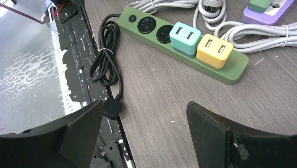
depth of the yellow cube-shaped plastic plug at (214,52)
Tell me briefly.
About 196 millimeters.
In this image, is the yellow cube-shaped plastic plug at (214,52) narrower than 80 millimeters? (yes/no)
yes
